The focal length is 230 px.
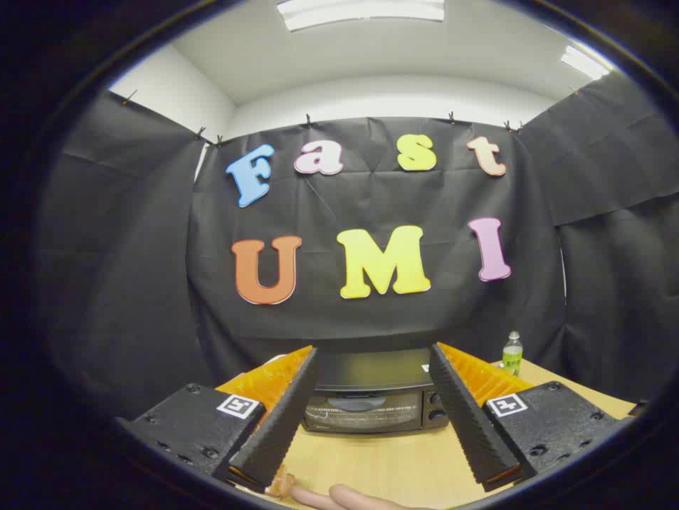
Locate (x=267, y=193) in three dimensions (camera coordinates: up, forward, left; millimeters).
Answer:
(326, 1001, 350)

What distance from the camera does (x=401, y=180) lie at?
95.7 cm

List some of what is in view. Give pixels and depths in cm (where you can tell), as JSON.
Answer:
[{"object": "wooden table", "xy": [384, 460]}, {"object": "black toaster oven", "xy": [370, 398], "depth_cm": 34.0}, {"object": "small green drink bottle", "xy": [512, 353], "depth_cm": 42.0}]

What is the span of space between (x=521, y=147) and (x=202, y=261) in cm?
185.7

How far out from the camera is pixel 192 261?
858mm

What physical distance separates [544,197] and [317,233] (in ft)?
3.931

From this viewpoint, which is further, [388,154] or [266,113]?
[266,113]

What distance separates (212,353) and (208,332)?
110 mm

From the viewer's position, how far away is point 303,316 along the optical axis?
0.817 m

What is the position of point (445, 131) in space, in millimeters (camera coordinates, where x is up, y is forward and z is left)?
(838, 1027, -576)

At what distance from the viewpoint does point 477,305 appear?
74.9cm

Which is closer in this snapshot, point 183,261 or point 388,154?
point 183,261

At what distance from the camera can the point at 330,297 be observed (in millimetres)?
837

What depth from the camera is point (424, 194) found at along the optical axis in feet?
3.060

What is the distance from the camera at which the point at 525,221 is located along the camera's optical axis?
79.9 centimetres

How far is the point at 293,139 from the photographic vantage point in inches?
43.01

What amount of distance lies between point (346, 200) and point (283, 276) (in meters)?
0.451
